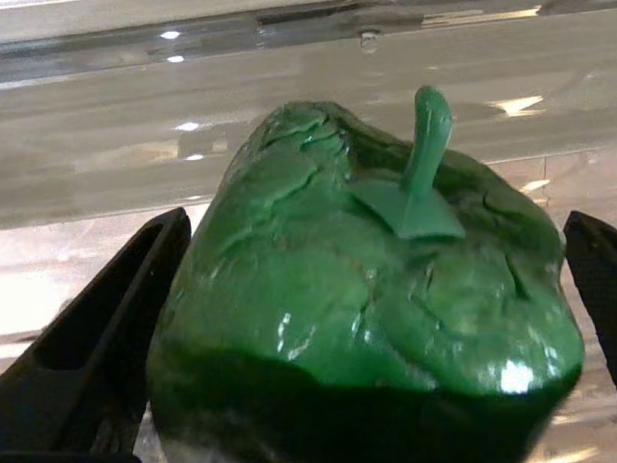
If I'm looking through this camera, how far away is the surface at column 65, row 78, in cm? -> Maybe 20.4 cm.
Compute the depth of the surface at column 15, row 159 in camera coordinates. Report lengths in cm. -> Roughly 21.2 cm.
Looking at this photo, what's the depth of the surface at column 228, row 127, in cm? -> 20.6 cm or so.
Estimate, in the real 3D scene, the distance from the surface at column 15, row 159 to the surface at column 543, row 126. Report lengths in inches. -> I'd say 8.8 in.
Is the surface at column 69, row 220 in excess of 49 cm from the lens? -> No
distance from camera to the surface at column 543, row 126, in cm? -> I'd estimate 20.6 cm.
